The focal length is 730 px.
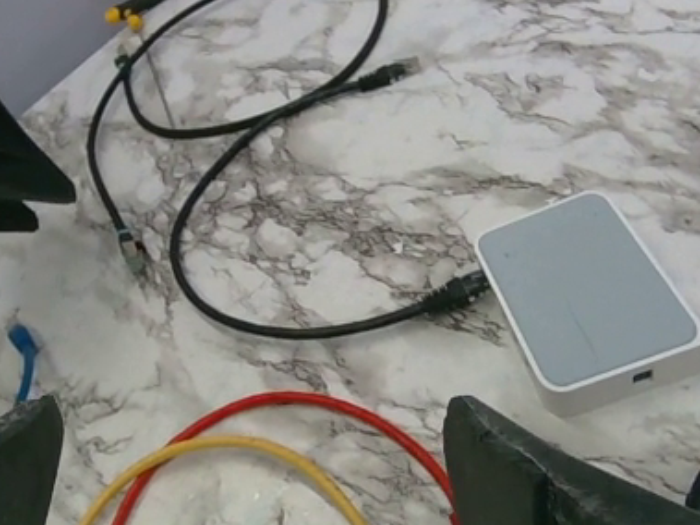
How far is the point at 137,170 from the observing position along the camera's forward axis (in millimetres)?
561

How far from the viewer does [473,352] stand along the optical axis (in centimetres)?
36.1

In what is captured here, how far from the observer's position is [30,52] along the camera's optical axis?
0.722 meters

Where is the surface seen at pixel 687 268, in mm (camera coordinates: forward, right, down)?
(357, 158, 4)

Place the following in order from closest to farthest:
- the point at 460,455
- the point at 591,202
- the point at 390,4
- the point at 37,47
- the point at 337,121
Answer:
the point at 460,455
the point at 591,202
the point at 337,121
the point at 390,4
the point at 37,47

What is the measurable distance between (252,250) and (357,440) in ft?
0.526

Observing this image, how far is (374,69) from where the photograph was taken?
0.547 metres

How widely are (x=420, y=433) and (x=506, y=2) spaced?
1.134 feet

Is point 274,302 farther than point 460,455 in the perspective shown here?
Yes

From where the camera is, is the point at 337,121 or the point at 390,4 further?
the point at 390,4

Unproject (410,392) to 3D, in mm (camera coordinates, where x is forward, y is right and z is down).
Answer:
(357, 29, 64)

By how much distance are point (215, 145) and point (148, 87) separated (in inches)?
5.40

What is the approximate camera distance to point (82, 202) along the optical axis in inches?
22.01

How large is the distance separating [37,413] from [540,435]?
245mm

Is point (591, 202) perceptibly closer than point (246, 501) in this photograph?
No

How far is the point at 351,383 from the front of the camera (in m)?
0.370

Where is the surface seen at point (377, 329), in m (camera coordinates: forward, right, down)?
(0.388, 0.014, 0.036)

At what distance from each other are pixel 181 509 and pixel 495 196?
0.243 m

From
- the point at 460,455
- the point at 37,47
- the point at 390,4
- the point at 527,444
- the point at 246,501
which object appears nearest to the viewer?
the point at 527,444

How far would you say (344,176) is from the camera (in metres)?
0.478

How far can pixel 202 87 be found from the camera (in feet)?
2.002

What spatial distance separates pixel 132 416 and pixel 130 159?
0.249m

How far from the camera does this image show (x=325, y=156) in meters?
0.498
